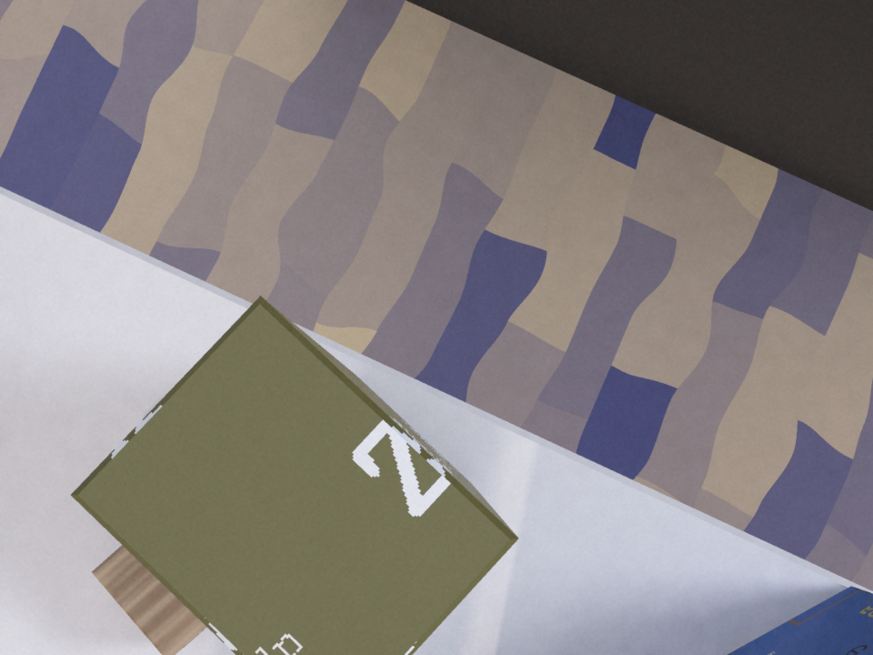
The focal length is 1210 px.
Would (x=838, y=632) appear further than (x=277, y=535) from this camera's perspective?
Yes

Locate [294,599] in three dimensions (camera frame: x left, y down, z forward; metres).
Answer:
(0.017, 0.033, 0.145)

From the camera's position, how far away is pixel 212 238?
1.096 metres

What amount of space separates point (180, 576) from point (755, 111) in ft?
3.031

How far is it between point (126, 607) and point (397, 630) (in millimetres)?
175

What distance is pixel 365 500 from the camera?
0.146m

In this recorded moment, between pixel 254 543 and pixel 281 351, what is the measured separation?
2.3cm

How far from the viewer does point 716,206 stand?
1.100 metres

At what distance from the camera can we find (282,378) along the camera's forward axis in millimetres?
148

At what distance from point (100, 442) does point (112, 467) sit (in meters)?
0.195

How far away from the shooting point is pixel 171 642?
300 mm

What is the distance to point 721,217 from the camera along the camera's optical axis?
1099 millimetres

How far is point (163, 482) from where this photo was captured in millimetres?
147

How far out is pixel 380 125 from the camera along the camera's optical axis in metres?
1.106

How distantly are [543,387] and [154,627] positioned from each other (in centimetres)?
80.2

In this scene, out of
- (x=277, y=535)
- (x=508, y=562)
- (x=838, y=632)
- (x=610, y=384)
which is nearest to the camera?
(x=277, y=535)

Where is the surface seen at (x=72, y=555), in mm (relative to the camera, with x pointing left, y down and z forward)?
(100, 62, 331)

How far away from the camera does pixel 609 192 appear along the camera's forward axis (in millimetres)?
1101

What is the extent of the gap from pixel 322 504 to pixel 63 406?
20.8 centimetres

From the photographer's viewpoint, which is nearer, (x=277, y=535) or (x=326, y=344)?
(x=277, y=535)

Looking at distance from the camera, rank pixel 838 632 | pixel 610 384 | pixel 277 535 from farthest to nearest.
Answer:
1. pixel 610 384
2. pixel 838 632
3. pixel 277 535

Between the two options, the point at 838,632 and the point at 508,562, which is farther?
the point at 508,562

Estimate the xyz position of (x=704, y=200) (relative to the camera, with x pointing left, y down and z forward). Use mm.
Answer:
(-244, -116, 1100)
